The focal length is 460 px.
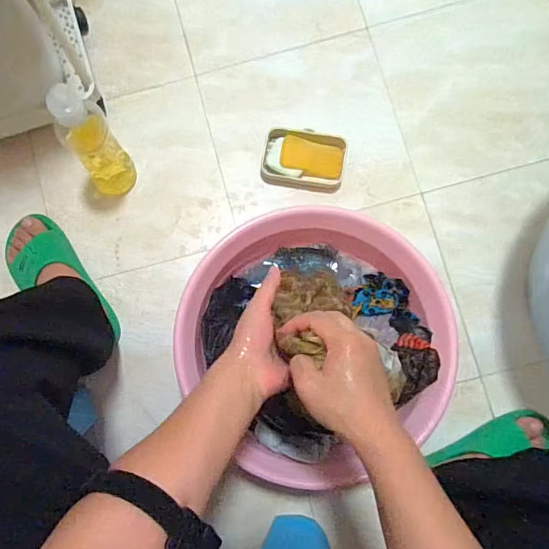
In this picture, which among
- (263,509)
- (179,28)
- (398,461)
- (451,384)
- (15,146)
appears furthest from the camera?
(179,28)

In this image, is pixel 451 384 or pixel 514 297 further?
pixel 514 297

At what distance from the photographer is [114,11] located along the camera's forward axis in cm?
81.6

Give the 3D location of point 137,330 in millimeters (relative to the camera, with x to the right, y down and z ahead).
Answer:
(-223, 91, 710)

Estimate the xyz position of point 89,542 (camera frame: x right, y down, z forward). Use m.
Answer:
(-0.122, 0.178, 0.276)

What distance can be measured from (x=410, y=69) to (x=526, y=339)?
0.47 metres

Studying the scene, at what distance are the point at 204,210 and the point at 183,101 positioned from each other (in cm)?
19.6

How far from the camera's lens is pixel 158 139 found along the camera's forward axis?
76.3 centimetres

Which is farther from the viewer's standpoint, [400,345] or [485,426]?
[485,426]

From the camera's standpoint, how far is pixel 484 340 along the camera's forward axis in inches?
29.34

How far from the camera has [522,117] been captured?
2.690 feet

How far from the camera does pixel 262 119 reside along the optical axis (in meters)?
0.78

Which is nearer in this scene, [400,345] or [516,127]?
[400,345]

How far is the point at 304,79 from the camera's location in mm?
789

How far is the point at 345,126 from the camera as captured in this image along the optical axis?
2.559 ft

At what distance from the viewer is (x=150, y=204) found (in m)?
0.74

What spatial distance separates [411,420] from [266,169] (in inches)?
17.29

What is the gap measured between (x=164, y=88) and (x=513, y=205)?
1.969 ft

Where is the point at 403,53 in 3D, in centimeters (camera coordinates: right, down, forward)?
(20.6, -36.0, 81.3)

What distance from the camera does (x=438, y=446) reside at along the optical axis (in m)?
0.71

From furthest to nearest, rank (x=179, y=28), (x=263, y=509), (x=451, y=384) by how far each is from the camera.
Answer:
(x=179, y=28), (x=263, y=509), (x=451, y=384)

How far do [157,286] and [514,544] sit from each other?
580 millimetres

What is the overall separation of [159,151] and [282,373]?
18.90 inches
